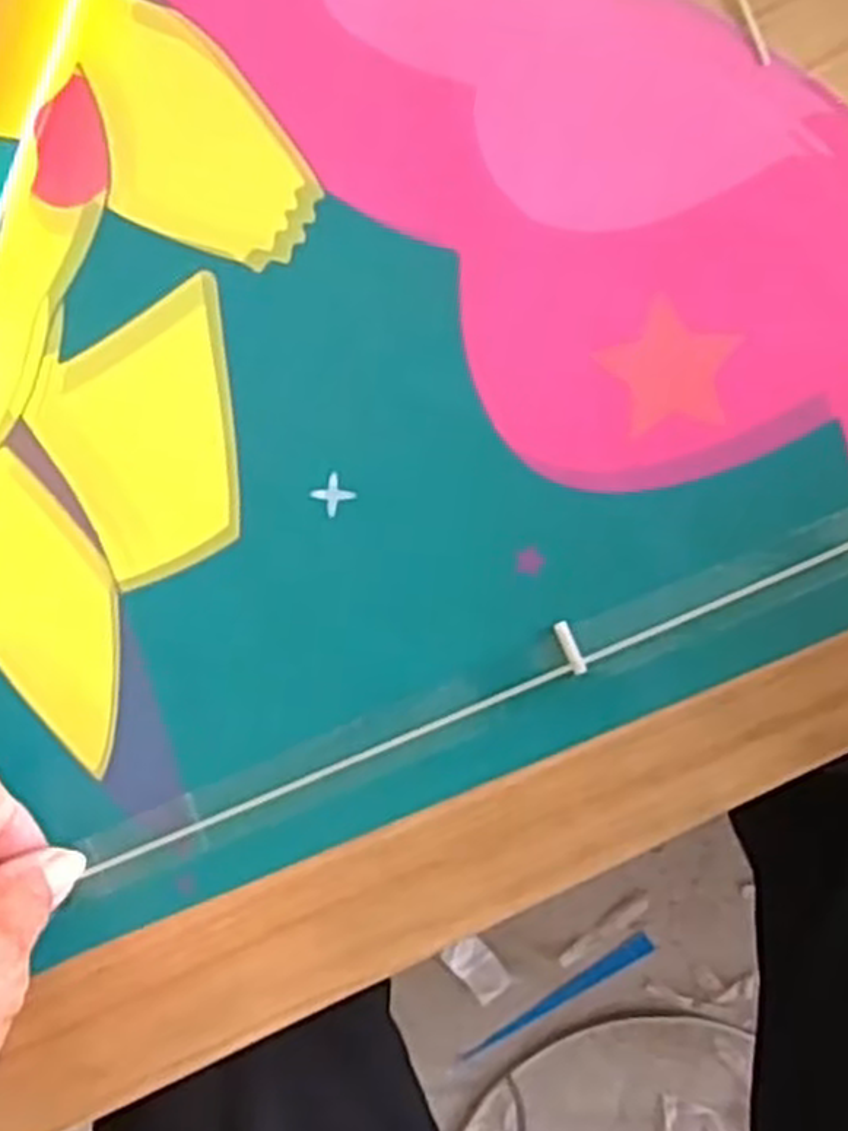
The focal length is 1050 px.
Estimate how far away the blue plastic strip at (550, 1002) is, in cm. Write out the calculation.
Edges: (461, 1057), (652, 942)
Real size ≈ 17.4 cm
Size in pixels = sqrt((652 - 461)^2 + (1057 - 942)^2) = 223 px
Distance from the camera = focal length * real size / size in pixels = 1050 * 17.4 / 223 = 81.9 cm
